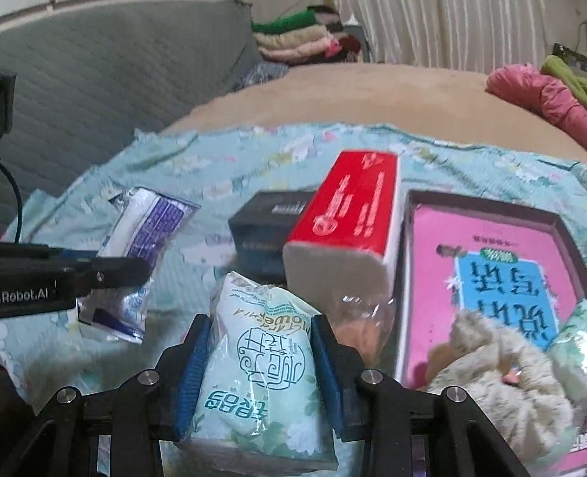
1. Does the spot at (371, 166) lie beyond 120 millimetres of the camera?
yes
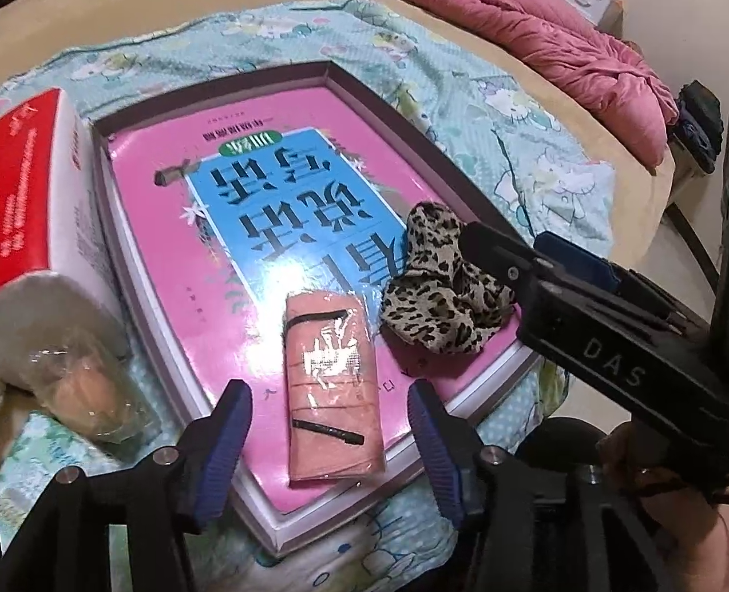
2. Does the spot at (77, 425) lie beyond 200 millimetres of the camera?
no
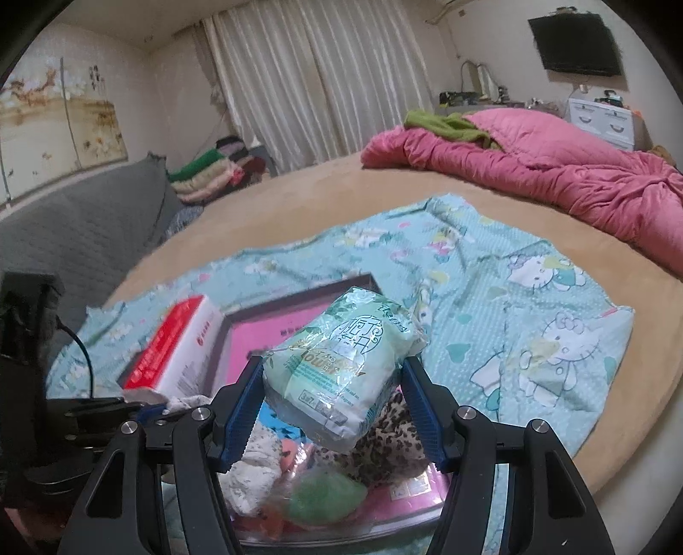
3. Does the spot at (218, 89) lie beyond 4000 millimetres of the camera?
no
